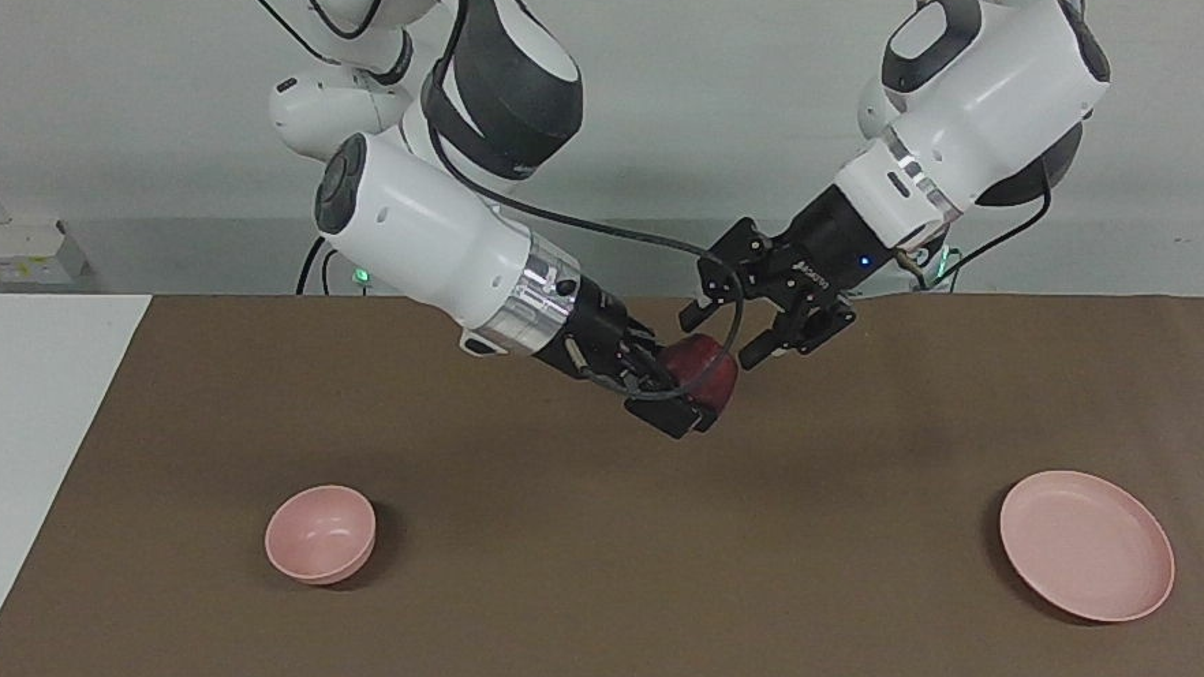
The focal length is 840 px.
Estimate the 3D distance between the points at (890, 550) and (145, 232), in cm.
181.8
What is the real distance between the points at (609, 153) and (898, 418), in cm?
97.6
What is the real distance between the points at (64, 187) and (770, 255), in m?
1.836
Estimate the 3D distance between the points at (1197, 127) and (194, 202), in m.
2.163
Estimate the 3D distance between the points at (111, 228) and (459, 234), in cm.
177.9
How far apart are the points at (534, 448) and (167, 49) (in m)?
1.184
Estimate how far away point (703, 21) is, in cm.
155.8
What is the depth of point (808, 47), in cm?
160.4
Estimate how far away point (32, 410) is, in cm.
110.1
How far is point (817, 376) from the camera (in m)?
1.158
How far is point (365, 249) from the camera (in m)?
0.544
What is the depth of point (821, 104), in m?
1.688
